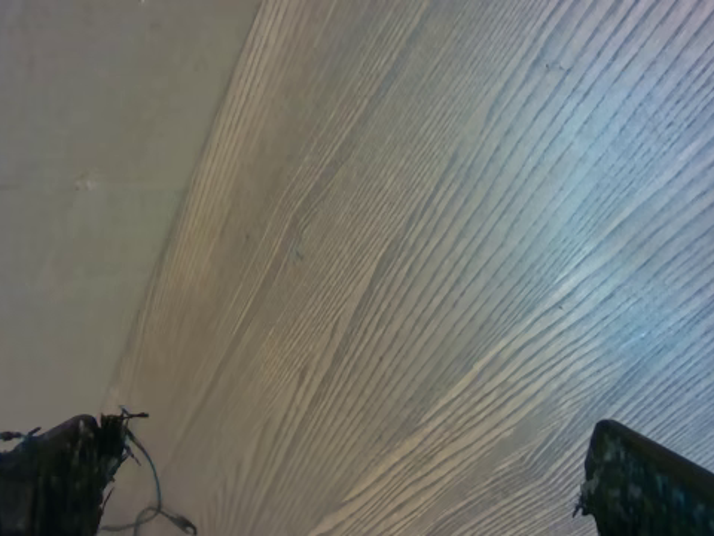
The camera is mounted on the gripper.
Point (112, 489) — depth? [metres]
0.809

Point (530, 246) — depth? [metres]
0.348

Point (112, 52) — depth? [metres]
0.410

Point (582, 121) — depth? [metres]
0.317

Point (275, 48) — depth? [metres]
0.462

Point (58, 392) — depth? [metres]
0.687

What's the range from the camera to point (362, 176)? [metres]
0.425

